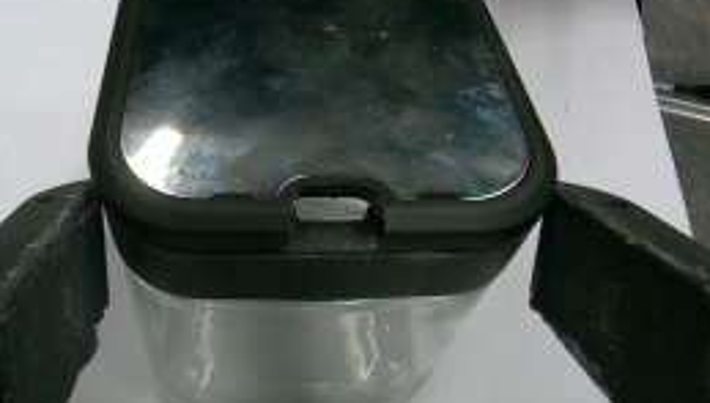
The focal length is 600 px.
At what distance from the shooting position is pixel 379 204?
0.075 metres

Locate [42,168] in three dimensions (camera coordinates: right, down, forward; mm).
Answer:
(-105, -11, 186)

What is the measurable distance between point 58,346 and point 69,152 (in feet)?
0.444

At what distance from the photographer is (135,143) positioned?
0.074 m

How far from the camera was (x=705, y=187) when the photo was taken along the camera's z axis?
118.8 centimetres

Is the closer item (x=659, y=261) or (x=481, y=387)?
(x=659, y=261)

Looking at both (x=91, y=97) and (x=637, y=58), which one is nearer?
(x=91, y=97)

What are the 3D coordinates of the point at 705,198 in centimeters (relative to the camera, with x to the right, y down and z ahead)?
(62.5, -0.7, 117.2)

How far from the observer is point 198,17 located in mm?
91

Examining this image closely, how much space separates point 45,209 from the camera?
0.264ft

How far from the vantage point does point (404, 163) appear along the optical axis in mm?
80

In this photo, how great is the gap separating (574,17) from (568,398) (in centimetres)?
18.3

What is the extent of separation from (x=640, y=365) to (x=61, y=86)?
0.671 ft

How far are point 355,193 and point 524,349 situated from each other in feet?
0.394

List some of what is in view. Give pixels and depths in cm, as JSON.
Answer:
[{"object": "container", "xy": [319, 124], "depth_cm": 8.1}]

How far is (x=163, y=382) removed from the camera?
0.477 ft

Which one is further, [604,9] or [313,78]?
[604,9]

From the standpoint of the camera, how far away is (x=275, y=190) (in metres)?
0.073
